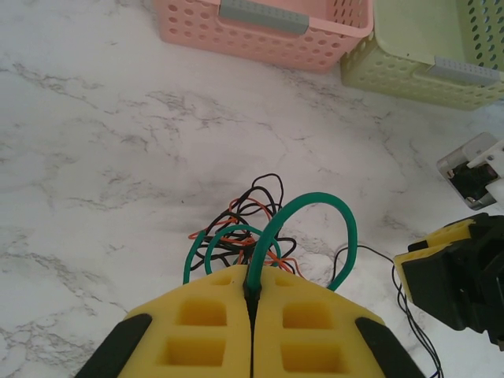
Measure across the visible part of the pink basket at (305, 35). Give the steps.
Physical size ≈ 20.4 cm
Opposite edges: (161, 35), (367, 35)
Apparent size = 367 - 161 = 206 px
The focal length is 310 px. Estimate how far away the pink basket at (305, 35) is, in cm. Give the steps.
Depth = focal length * physical size / apparent size = 310 * 20.4 / 206 = 30.7 cm
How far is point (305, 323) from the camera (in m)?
0.074
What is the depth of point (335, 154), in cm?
34.1
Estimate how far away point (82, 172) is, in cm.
27.6
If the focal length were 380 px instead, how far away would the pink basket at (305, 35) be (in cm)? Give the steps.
Depth = focal length * physical size / apparent size = 380 * 20.4 / 206 = 37.6 cm
